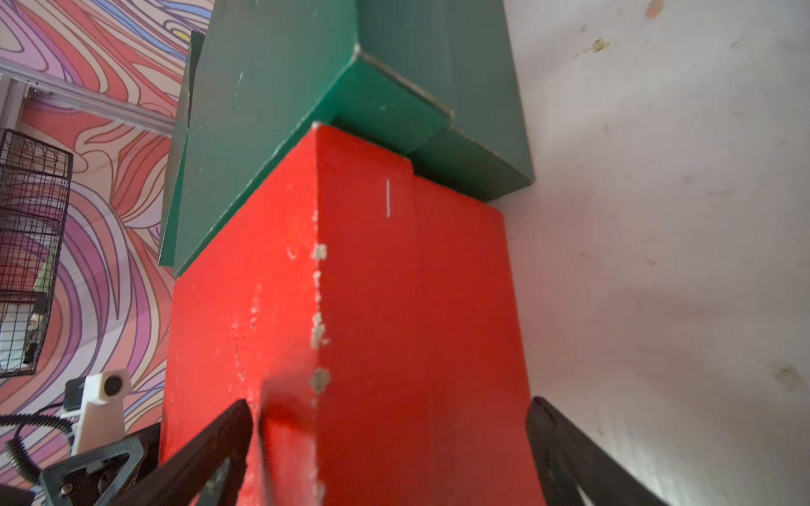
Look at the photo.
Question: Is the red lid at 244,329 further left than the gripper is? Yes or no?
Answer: yes

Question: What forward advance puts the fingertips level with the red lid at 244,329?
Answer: 1.2 in

